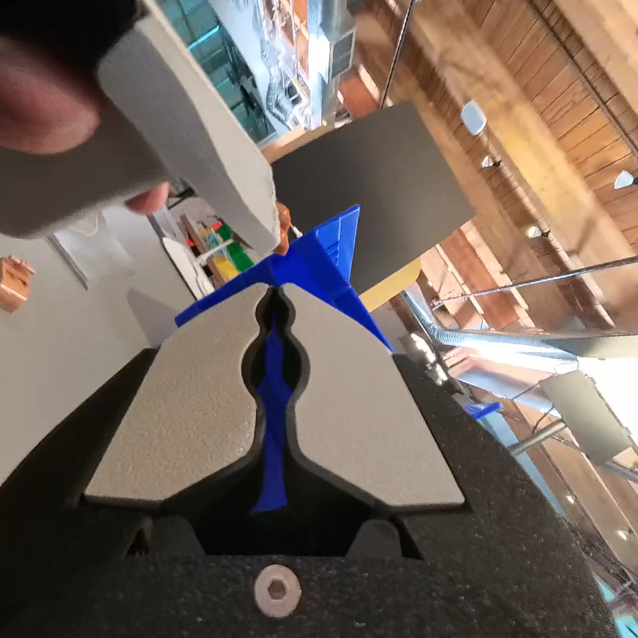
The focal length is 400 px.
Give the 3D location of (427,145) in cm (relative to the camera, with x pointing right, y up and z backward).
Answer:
(21.9, 36.7, -86.5)

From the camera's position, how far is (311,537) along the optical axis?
235 millimetres

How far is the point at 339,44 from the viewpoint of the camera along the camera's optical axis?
163.49 inches

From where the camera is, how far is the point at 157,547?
5.5cm

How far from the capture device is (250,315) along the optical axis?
0.108 metres

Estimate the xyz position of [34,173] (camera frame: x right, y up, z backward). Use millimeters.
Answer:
(-61, 31, -78)

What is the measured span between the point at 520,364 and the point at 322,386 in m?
5.344

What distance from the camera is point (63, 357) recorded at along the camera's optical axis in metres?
0.219

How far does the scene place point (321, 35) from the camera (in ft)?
13.577

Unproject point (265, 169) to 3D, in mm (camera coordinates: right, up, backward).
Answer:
(-14, 36, -95)

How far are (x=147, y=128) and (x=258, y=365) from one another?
0.061 meters

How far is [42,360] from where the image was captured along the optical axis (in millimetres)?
200

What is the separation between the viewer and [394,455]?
2.92 inches

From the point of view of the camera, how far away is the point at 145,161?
80 mm
